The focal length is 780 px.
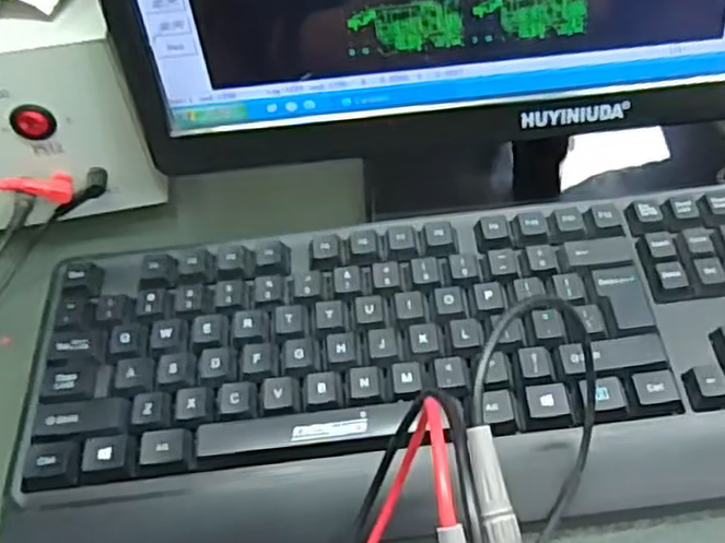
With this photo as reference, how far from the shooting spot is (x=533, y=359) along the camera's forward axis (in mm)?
344

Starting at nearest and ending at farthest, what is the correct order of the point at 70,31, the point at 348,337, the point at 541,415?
the point at 541,415 → the point at 348,337 → the point at 70,31

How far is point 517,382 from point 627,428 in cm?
5.0

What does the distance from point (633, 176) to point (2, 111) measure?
0.356 meters

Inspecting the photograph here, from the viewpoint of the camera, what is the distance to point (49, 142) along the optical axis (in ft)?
1.456

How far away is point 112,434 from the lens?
34.7 cm

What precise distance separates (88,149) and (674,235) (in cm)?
32.4

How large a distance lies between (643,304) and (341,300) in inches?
5.67

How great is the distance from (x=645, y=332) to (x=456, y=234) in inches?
4.13

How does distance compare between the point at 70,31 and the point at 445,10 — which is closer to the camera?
the point at 445,10

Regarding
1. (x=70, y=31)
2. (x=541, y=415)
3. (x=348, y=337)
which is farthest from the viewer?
(x=70, y=31)

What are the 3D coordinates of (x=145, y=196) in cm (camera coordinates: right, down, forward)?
(-12.9, -4.5, 48.1)

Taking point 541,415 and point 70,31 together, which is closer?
point 541,415

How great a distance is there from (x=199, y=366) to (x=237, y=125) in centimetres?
12.9

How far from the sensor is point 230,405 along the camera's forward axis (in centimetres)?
34.8

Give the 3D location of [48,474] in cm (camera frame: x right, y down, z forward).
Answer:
(-13.0, 8.5, 33.8)

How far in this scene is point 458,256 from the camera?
0.383m

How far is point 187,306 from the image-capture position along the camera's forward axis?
0.384m

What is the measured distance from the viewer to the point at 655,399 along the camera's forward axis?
1.077 ft

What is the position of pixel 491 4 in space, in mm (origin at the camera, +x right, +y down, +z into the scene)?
(62, -128, 367)

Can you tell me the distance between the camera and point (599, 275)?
0.368 metres

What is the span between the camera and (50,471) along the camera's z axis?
0.338 meters
